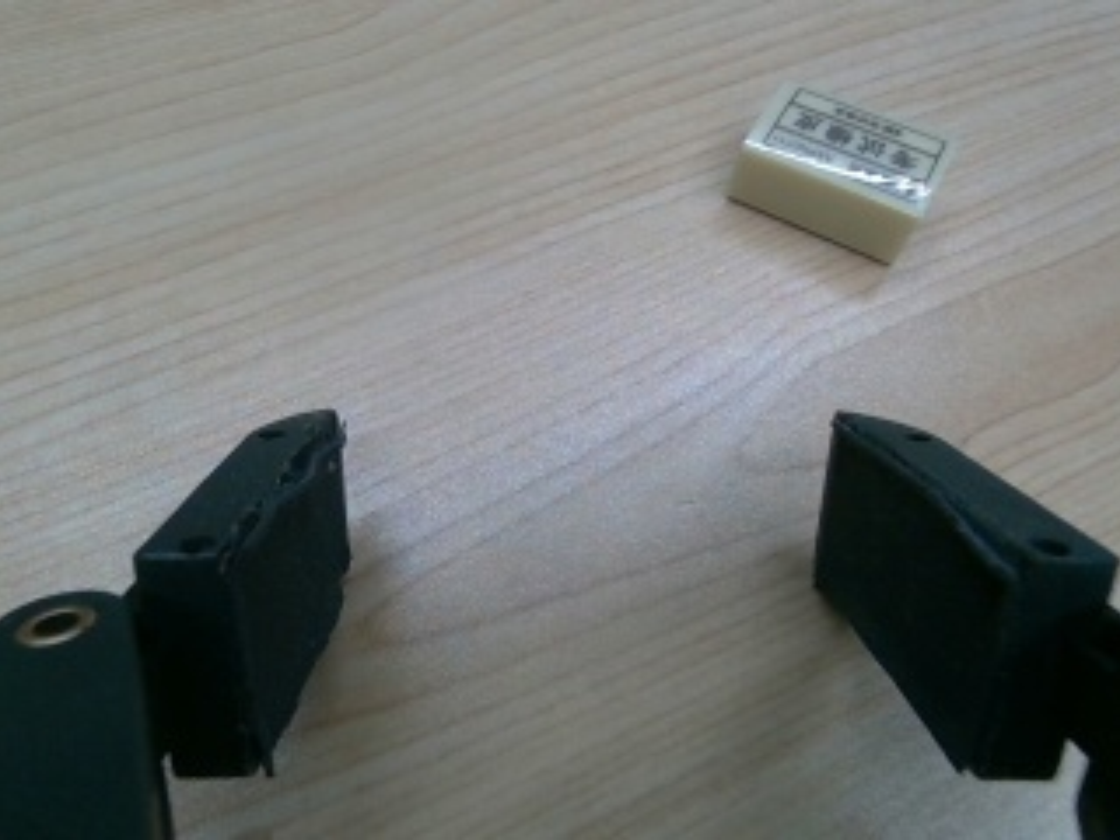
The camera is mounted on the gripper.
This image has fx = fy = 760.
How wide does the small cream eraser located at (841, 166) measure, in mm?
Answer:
32 mm
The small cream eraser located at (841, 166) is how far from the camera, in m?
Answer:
0.127 m
